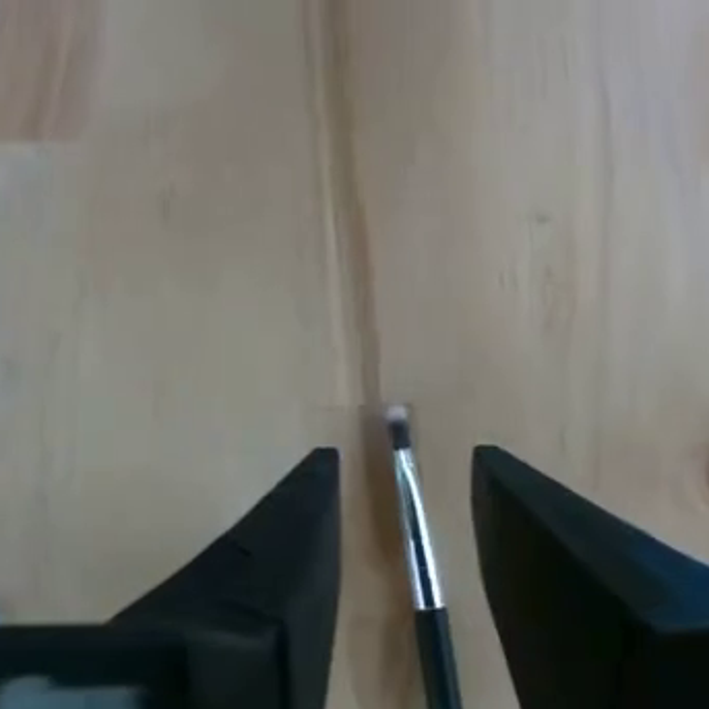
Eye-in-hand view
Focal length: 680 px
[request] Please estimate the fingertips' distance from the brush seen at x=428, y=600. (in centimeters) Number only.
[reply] 3.3
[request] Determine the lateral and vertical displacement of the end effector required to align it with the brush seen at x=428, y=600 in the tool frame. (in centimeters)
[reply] right: 0.4, then down: 3.2
